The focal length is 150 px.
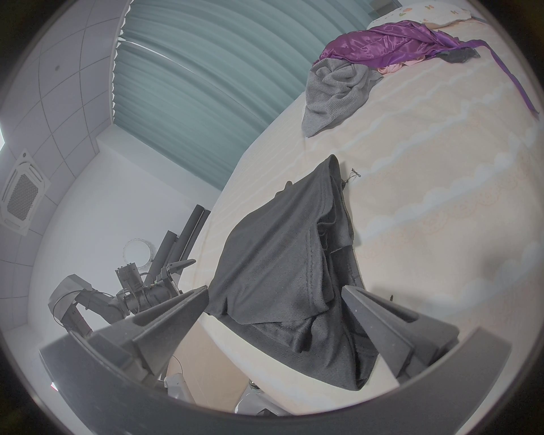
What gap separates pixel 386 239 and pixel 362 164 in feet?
0.349

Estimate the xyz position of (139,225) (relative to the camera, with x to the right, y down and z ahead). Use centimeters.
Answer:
(-215.0, 12.0, 188.6)

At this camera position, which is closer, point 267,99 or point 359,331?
point 359,331

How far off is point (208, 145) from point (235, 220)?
75.58 inches

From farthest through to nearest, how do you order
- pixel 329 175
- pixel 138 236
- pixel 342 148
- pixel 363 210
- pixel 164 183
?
1. pixel 164 183
2. pixel 138 236
3. pixel 342 148
4. pixel 329 175
5. pixel 363 210

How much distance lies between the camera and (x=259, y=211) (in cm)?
28.9

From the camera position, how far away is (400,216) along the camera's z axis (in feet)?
0.334

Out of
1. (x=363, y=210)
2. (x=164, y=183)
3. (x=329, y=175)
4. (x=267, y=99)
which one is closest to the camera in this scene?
(x=363, y=210)

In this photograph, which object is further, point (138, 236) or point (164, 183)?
point (164, 183)

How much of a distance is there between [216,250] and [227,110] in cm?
167.6

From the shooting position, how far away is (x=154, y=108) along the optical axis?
1.391 meters

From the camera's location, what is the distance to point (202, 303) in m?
0.082

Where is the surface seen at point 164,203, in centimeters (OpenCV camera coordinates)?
(-185.4, -25.3, 218.5)

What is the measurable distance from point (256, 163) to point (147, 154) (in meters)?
2.618

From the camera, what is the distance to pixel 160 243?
204.4 centimetres

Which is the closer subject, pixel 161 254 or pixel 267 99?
pixel 267 99

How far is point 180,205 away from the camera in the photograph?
7.741 ft

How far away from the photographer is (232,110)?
4.633 feet

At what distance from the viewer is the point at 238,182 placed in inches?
30.40

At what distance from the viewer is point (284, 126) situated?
659 mm

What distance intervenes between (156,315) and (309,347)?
11.8cm

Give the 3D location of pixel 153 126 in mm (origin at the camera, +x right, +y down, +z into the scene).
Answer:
(-1832, -1417, 1644)

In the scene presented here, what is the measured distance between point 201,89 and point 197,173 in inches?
56.89
